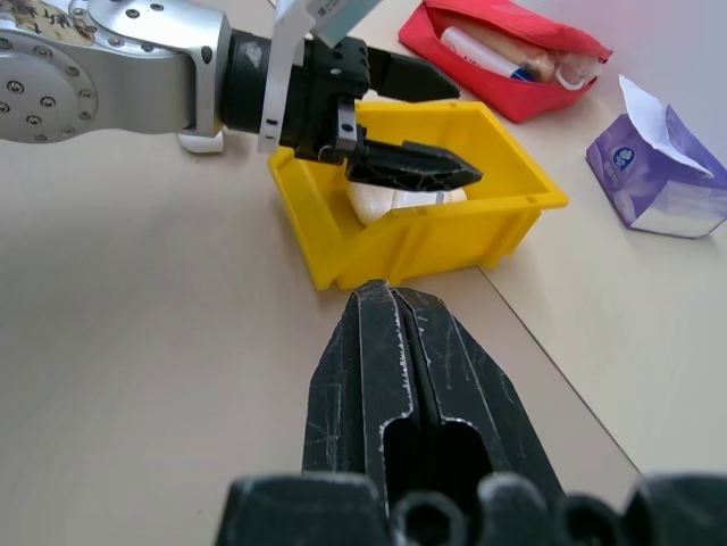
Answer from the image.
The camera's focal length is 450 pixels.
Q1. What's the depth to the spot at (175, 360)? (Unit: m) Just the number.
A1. 0.240

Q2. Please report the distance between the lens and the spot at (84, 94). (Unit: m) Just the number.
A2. 0.196

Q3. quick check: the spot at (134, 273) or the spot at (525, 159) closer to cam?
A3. spot at (134, 273)

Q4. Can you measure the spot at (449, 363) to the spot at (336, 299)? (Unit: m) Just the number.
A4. 0.227

